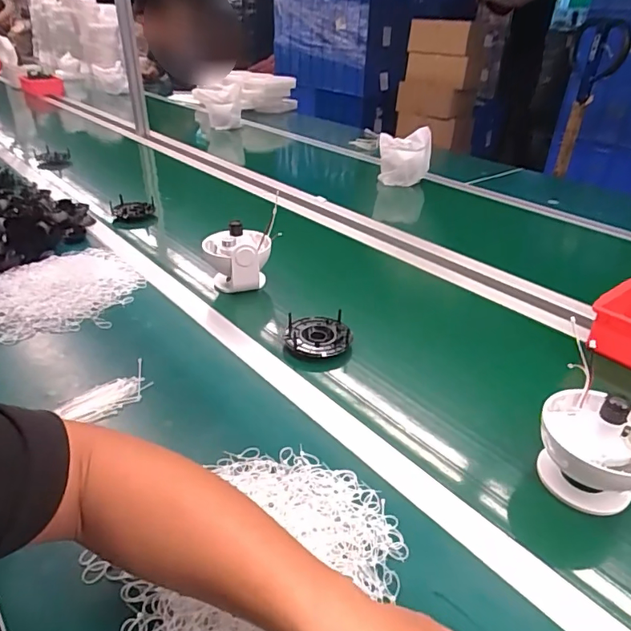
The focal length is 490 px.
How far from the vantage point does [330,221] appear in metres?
1.148

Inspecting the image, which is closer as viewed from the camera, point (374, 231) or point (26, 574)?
point (26, 574)

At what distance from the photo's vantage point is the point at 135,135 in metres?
1.717

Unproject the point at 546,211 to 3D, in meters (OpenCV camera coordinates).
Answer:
(0.655, -0.295, 1.390)

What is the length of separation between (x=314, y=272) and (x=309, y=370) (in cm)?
49.1

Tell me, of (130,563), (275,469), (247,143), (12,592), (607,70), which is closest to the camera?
(130,563)

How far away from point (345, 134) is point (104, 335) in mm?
1766

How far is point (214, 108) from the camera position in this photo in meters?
2.038

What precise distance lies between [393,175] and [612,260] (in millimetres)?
695

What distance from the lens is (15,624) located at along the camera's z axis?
0.384 meters

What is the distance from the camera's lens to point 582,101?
2.129m

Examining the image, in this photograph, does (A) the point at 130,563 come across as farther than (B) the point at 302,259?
No

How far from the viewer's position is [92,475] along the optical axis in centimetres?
32.7

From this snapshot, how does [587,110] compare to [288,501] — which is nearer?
[288,501]

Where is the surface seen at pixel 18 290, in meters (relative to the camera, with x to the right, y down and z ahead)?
(-0.485, -0.040, 0.800)

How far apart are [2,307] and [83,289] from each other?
12.1 centimetres

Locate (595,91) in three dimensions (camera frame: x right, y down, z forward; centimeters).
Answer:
(120.7, -96.3, 213.3)

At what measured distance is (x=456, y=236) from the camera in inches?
60.03

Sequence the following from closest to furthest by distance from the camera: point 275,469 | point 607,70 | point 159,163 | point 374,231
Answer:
1. point 275,469
2. point 374,231
3. point 159,163
4. point 607,70

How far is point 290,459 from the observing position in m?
0.525

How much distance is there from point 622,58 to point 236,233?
2.043 m

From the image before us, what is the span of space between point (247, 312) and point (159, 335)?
203 mm

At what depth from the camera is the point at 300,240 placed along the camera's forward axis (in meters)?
1.139
